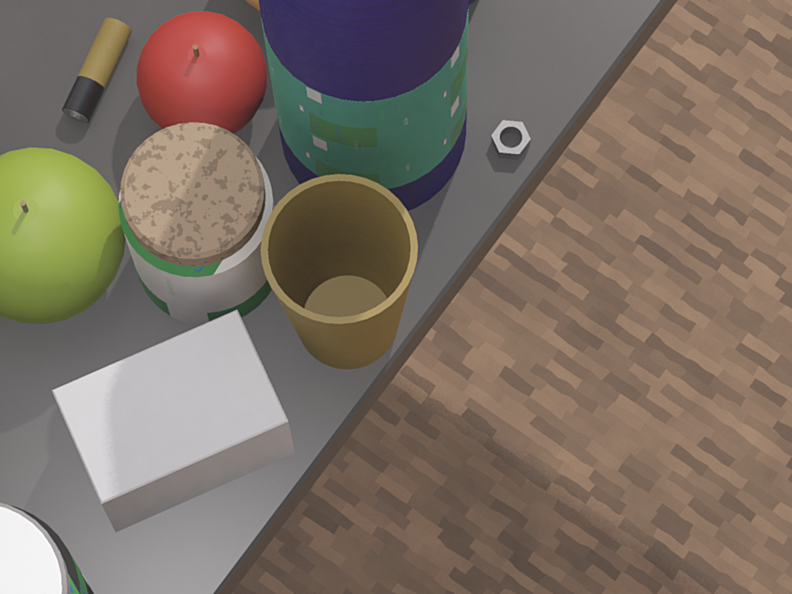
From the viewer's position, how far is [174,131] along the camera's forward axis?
130.7 cm

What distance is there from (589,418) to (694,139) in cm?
23.1

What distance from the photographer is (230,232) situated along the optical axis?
4.242 ft

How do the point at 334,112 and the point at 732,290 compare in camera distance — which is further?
the point at 732,290

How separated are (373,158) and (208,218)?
0.266 ft

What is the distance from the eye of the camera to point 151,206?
51.06 inches

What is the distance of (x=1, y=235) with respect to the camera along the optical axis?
1326 millimetres

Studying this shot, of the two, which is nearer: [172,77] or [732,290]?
[172,77]

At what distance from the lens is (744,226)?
222.5cm

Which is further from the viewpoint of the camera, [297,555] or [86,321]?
[297,555]

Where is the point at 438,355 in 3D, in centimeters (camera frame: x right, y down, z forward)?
(3.2, 4.3, 220.0)

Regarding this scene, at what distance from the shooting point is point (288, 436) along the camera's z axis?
4.382 ft

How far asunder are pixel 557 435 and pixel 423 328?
796mm

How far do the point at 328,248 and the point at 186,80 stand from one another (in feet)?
0.33

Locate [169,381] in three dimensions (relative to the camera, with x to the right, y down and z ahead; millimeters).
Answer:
(-100, 37, 1317)

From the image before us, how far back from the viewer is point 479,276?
2.22 metres

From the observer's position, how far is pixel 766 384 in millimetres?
2190
